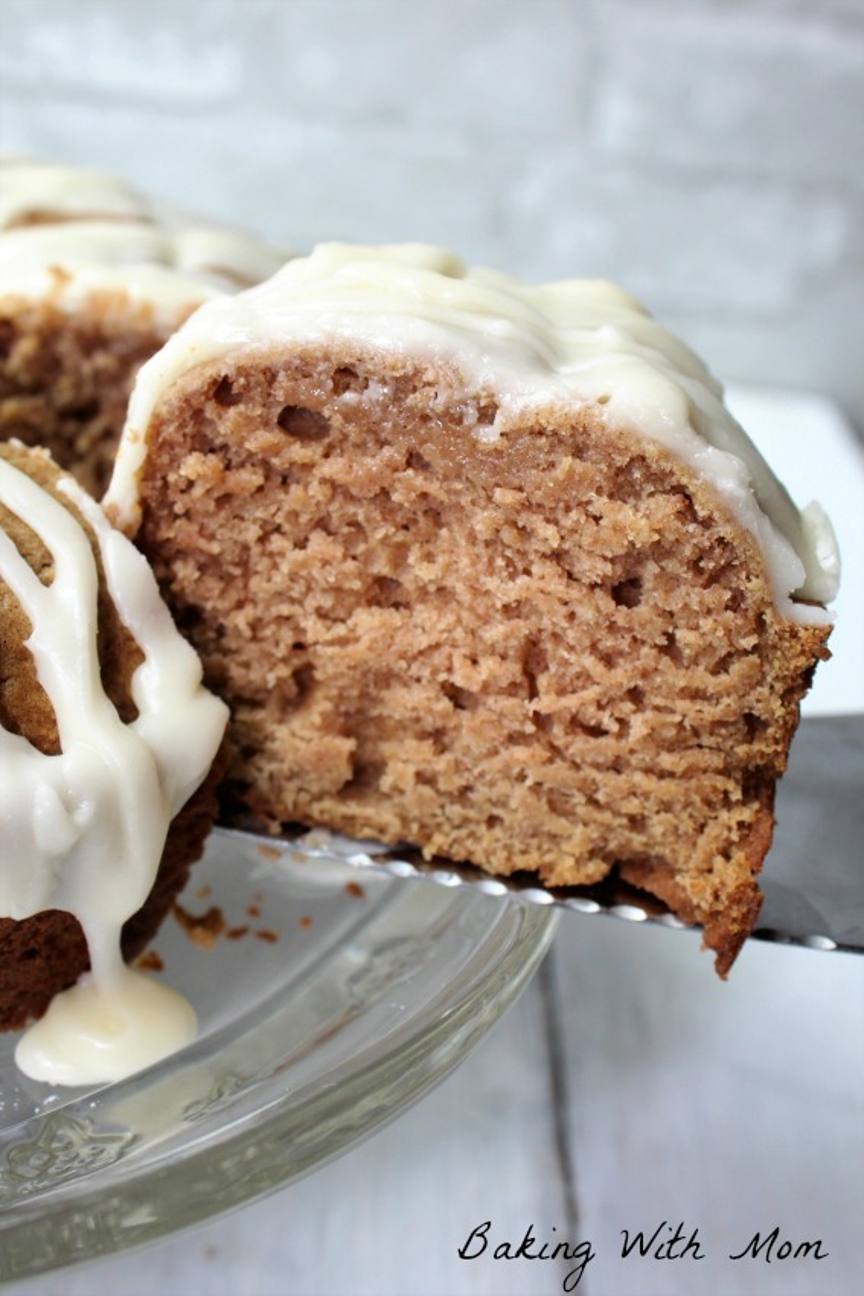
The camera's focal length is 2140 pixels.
The slice of cake at pixel 480,575: how wide?
Approximately 90 millimetres.
